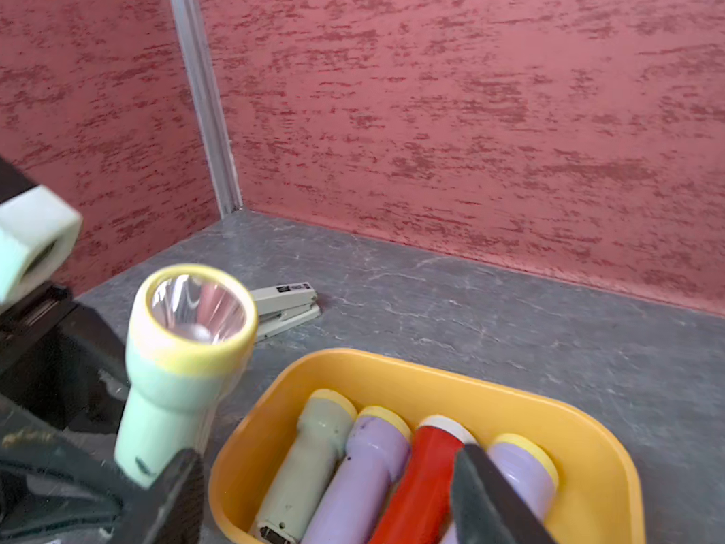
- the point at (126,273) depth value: 27.9 inches
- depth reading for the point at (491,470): 3.6 inches
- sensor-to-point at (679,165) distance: 18.5 inches
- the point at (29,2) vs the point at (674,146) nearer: the point at (674,146)
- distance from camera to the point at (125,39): 27.3 inches
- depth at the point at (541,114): 20.4 inches
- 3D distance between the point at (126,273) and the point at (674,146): 28.9 inches
